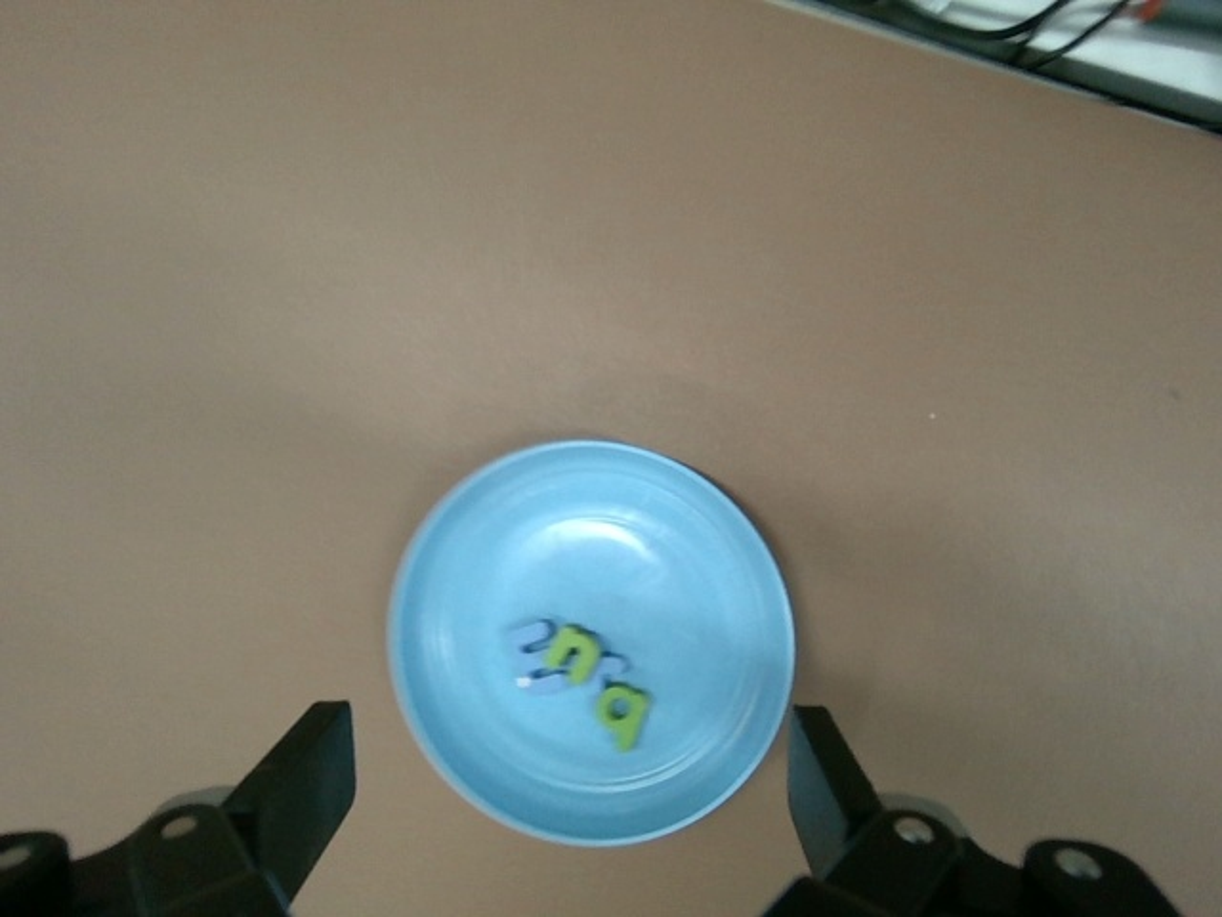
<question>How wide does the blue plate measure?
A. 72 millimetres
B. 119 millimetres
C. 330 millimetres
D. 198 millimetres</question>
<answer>D</answer>
